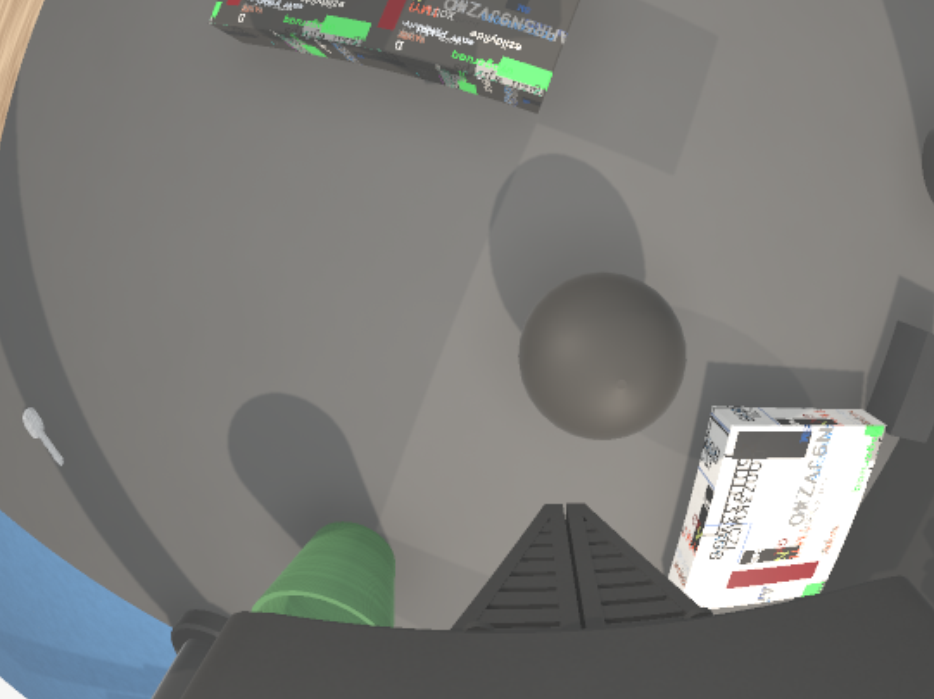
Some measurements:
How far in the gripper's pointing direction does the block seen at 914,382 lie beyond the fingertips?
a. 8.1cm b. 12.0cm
b.
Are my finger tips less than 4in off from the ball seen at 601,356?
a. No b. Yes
b.
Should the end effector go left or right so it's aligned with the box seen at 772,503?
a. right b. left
a.
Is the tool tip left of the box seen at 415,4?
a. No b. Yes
a.
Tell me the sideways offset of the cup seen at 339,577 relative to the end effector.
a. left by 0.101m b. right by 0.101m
a.
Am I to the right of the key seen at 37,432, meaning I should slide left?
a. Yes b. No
a.
